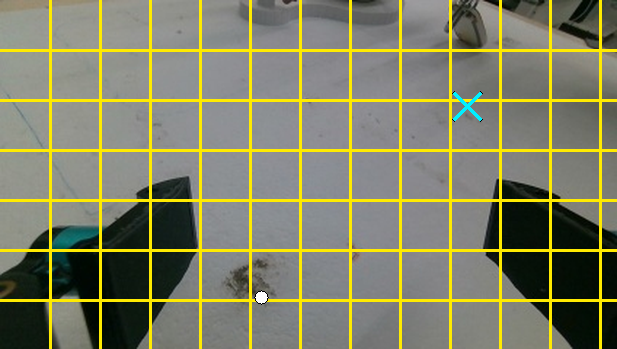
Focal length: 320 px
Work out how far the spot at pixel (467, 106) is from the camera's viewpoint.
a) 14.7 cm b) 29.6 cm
b
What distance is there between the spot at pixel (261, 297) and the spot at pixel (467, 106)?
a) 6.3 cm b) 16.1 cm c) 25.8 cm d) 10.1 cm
c
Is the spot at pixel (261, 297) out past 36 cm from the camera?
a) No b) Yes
a
